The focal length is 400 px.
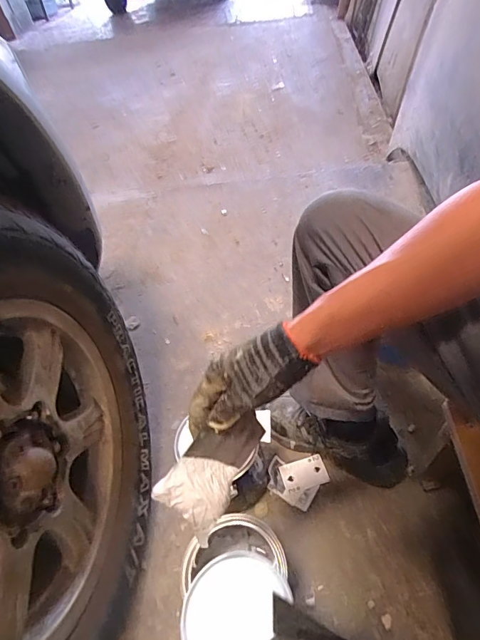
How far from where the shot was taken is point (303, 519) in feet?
2.370

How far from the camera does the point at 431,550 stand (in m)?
0.660

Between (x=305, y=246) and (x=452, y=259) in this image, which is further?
(x=305, y=246)

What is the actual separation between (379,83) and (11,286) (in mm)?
2282

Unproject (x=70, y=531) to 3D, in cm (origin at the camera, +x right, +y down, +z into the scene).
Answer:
(-24.1, 29.9, 57.0)

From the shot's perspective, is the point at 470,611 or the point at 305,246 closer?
the point at 305,246

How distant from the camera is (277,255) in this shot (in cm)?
125.4

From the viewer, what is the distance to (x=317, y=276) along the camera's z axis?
53.2 centimetres

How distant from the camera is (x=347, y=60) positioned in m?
2.339

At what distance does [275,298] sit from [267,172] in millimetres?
872

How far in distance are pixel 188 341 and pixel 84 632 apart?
0.647 metres

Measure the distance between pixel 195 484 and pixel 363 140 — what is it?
1820mm

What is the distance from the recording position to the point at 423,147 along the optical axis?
1.154m

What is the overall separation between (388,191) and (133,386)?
1.010 metres

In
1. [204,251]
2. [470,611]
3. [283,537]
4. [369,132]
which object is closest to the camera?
[470,611]

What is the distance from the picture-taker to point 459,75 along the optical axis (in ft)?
2.988

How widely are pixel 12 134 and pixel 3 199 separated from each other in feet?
0.403

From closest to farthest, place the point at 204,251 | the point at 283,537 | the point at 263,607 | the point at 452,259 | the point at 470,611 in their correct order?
the point at 452,259, the point at 263,607, the point at 470,611, the point at 283,537, the point at 204,251

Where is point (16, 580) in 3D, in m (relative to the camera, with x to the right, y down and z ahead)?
(-0.249, 0.289, 0.446)

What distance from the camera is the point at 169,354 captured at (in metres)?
1.039

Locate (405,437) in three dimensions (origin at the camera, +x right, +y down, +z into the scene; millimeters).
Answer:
(322, 228, 781)

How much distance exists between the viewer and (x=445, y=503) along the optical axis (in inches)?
27.20

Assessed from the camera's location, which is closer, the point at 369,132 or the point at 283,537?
the point at 283,537
